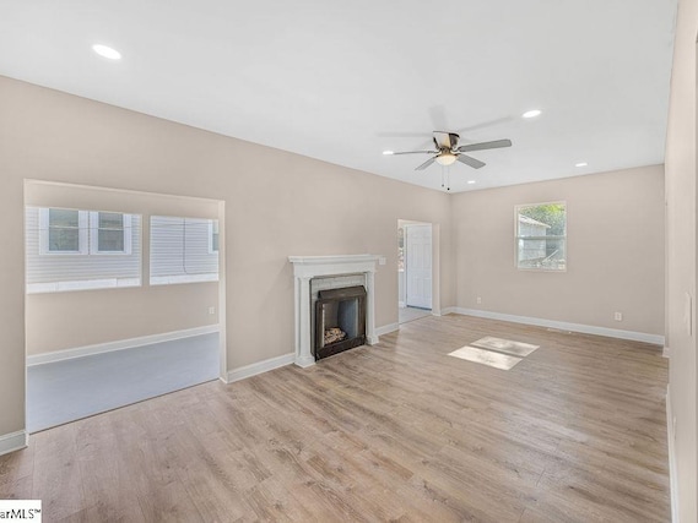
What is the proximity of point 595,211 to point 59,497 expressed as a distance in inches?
278

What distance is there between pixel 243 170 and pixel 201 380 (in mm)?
2472

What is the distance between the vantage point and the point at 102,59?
2252mm

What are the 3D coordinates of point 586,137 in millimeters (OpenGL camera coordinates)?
(2758, 1431, -3507)

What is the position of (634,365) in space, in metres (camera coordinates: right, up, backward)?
(3.58, -1.30, -3.77)

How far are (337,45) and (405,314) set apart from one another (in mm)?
5811

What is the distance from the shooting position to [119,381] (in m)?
3.70

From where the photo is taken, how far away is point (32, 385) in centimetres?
362

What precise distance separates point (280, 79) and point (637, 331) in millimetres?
6097

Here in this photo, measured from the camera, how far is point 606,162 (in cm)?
446

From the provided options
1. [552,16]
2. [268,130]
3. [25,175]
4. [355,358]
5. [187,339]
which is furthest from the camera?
[187,339]

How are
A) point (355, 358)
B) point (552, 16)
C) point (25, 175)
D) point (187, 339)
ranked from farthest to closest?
point (187, 339) > point (355, 358) > point (25, 175) > point (552, 16)

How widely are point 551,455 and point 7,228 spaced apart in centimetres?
436

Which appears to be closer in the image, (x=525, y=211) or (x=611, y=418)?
(x=611, y=418)

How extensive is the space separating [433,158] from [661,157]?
3.51m

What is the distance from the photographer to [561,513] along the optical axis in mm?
1724

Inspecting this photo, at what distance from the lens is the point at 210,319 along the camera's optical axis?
5.95 metres

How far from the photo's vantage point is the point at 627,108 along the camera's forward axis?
2755 mm

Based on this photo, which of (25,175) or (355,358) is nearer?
(25,175)

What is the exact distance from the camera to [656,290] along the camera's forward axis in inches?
180

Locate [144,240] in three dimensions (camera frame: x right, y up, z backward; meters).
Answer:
(-3.28, 0.34, -5.24)

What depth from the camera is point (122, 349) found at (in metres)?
4.86

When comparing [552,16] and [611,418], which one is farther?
[611,418]
